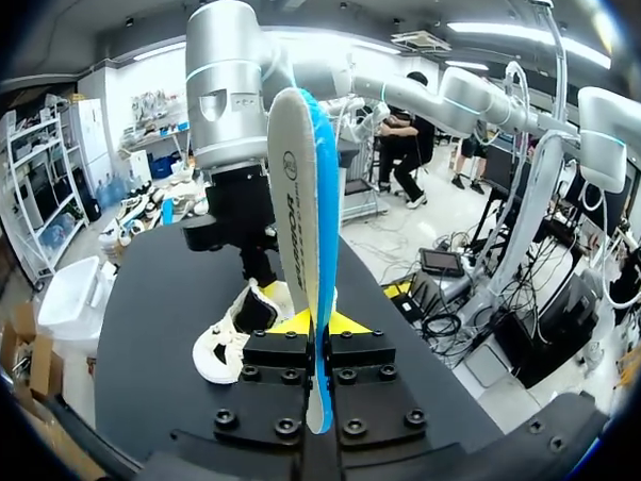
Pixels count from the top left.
Along the camera's viewing axis, point (352, 378) is 7.1 cm out.
Along the camera's viewing axis, point (364, 161) is 203.7 cm out.
Along the camera's viewing axis, point (367, 73) is 46.6 cm out.
